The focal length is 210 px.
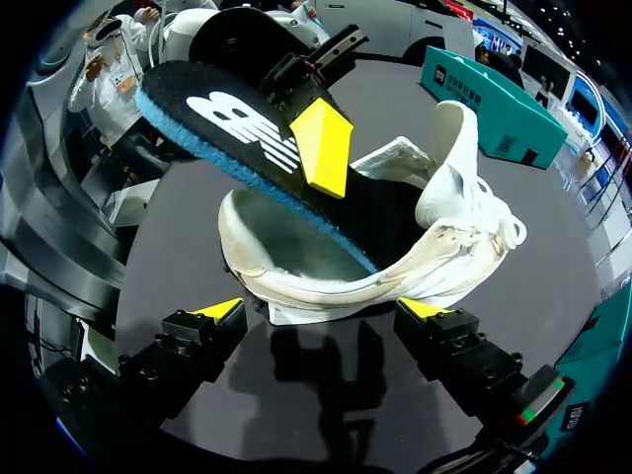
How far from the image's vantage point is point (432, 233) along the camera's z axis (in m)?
0.09

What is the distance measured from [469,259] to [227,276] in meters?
0.23

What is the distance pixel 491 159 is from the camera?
0.953 feet

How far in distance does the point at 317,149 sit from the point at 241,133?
0.03 meters

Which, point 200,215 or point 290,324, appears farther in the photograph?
point 200,215

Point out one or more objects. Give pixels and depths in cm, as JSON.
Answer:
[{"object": "insole", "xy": [232, 123], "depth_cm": 5.9}]

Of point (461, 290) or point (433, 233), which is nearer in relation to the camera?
point (433, 233)

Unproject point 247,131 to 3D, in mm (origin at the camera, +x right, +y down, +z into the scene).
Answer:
(-24, -33, 64)

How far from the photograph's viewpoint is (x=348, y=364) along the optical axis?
0.15 meters

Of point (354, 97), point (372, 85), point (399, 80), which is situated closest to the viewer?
point (354, 97)

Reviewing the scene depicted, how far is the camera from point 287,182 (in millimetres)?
70

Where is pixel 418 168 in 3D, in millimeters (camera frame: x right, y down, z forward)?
(73, -43, 135)

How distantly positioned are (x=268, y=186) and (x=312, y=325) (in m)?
0.15

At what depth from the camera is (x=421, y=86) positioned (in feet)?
1.54

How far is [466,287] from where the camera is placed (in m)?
0.15

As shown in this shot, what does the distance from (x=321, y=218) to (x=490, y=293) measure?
0.23m

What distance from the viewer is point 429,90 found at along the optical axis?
1.449 feet

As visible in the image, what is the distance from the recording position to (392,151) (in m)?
0.13
